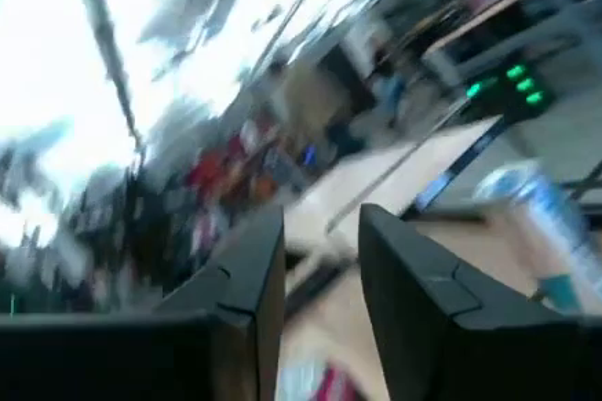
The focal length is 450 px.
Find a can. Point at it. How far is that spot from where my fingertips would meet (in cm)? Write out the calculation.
Where the fingertips would meet: at (328, 229), depth ≈ 10.9 cm
Can: at (529, 212), depth ≈ 30.7 cm
Forward = object depth − fingertip depth = 30.7 − 10.9 = 19.8 cm
Right of the fingertips ≈ 15.7 cm
Down from the fingertips ≈ 2.3 cm
Straight-line distance = √(forward² + right² + down²) = √(19.8² + 15.7² + 2.3²) = 25.4 cm
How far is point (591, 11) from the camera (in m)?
3.479
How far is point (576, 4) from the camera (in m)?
3.504
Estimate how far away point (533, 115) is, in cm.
370.5
